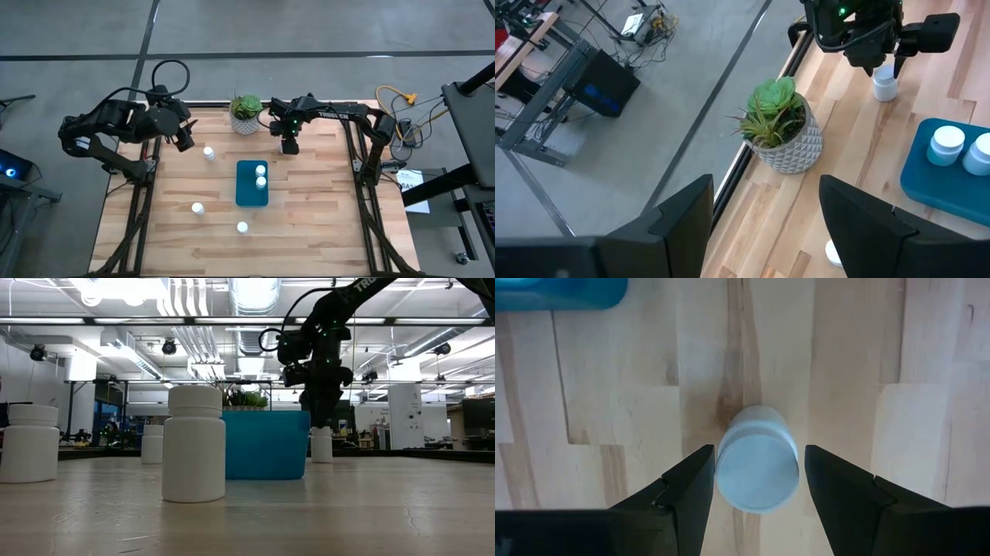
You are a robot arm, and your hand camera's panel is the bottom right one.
Could you tell me how far to the left or right the sixth bottle located at 757,458 is from the fingers?
=> left 4 millimeters
Could you estimate how far the sixth bottle located at 757,458 is from the camera?
=> 102 millimeters
Gripper-frame vertical error to the sixth bottle located at 757,458?
=> up 4 millimeters
